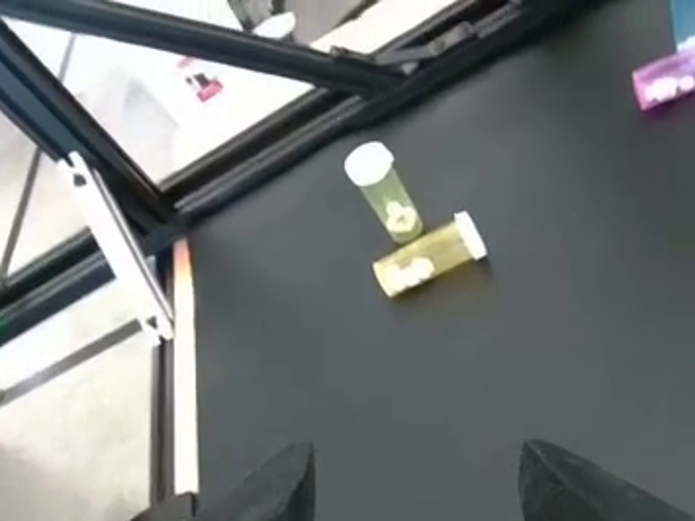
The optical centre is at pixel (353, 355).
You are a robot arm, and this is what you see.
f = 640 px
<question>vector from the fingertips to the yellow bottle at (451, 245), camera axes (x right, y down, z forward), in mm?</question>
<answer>[44, -82, 253]</answer>
